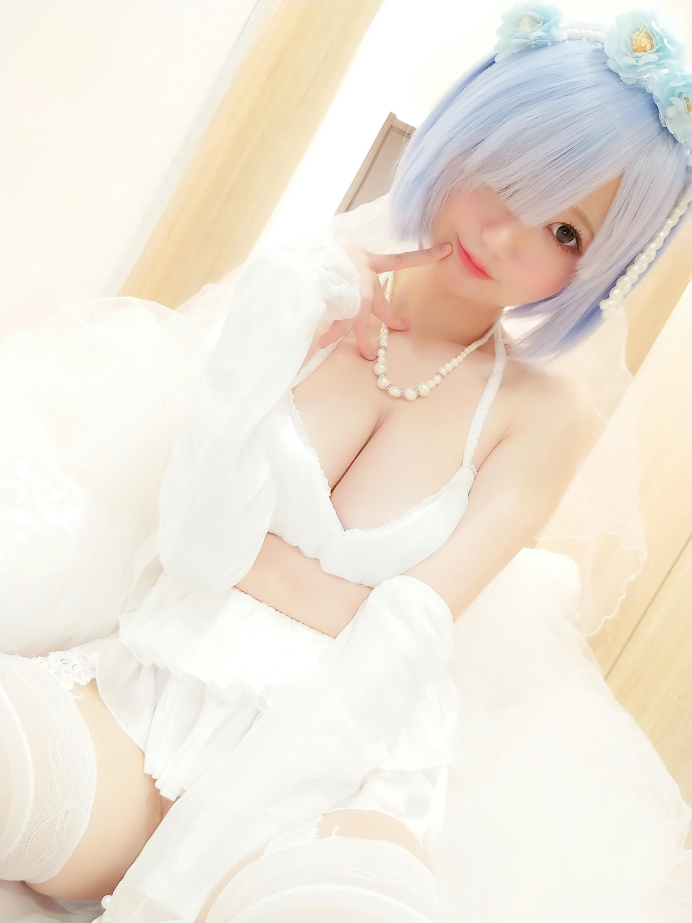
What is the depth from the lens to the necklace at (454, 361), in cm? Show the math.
Edges: (386, 279), (496, 327)
Actual span parallel to the image plane ≈ 12.2 cm
Span in pixels = √((496 − 386)² + (327 − 279)²) = 120 px
Focal length ≈ 670 px
Distance from the camera = focal length × actual span / span in pixels = 670 × 12.2 / 120 = 68.1 cm
